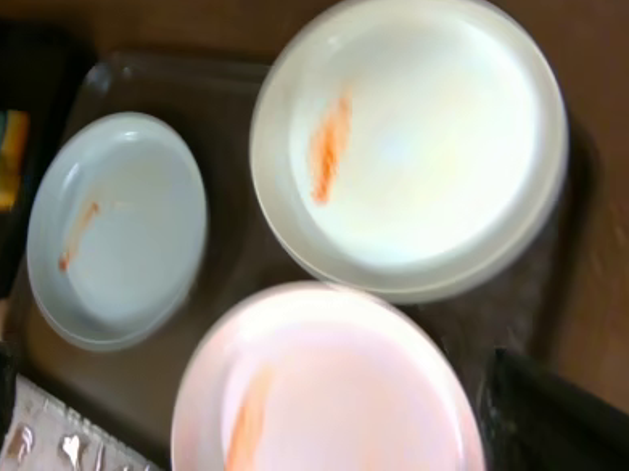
Query: Along the tool's pointing axis, how far past the tip is the pinkish plate at (322,383)?
Result: About 17.7 centimeters
Query: lateral offset of the pinkish plate at (322,383) from the gripper fingers?
Result: Right by 4.8 centimeters
Query: Along the tool's up/down axis, how far is the pinkish plate at (322,383) from the gripper's pointing line?
Result: Down by 18.5 centimeters
